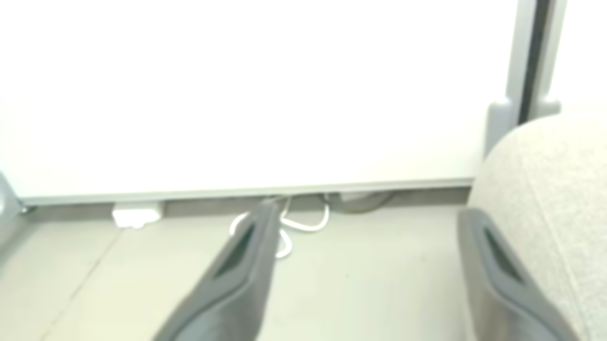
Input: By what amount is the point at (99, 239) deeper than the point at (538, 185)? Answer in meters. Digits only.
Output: 0.590
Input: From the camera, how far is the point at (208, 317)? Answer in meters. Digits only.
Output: 0.076
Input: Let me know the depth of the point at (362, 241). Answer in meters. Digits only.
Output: 0.835
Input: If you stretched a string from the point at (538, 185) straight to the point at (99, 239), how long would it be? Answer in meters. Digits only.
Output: 0.854
